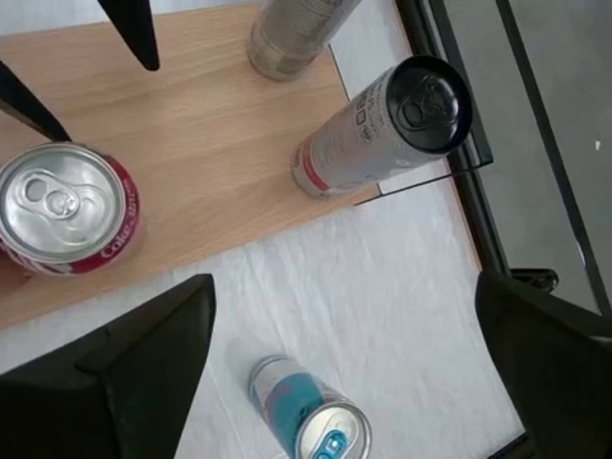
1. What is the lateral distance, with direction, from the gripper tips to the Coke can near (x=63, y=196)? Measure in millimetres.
left by 120
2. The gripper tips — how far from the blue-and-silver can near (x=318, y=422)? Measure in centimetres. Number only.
17.3
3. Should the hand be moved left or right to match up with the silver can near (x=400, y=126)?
right
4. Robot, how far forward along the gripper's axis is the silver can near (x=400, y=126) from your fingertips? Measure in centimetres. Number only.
12.2
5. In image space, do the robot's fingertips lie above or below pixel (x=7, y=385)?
above
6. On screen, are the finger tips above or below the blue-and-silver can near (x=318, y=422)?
above
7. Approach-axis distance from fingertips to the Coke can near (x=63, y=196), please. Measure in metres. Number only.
0.083
